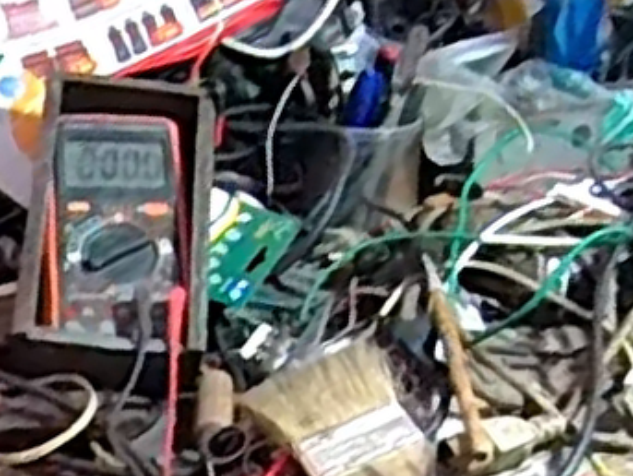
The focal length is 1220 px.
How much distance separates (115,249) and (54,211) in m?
0.044

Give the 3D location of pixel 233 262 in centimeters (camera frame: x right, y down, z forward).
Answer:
(-5.3, 1.6, 77.6)

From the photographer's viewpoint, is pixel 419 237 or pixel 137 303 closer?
pixel 137 303

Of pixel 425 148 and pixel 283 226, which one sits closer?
pixel 283 226

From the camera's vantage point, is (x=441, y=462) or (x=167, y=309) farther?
(x=167, y=309)

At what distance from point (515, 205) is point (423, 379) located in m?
0.205

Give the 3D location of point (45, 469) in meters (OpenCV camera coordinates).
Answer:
(-0.144, 0.123, 0.635)

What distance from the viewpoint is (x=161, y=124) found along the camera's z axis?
0.789m

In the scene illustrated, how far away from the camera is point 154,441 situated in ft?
2.106

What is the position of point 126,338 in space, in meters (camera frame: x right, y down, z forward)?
(-0.106, 0.056, 0.671)

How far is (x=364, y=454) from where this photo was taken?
0.579 m

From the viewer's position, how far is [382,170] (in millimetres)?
887

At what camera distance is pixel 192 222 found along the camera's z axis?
2.391ft

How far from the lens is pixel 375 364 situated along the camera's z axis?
627mm

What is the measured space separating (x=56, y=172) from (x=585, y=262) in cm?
33.2

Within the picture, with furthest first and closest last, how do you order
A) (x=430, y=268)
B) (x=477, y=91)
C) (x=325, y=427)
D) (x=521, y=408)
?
(x=477, y=91)
(x=430, y=268)
(x=521, y=408)
(x=325, y=427)

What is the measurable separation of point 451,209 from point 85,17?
322 mm

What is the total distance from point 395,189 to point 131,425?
1.211 ft

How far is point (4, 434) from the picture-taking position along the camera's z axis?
2.099 feet

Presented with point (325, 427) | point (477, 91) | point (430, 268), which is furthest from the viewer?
point (477, 91)

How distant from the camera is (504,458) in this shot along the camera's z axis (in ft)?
1.973

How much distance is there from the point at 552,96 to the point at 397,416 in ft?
1.605

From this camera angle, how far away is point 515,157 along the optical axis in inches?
35.86
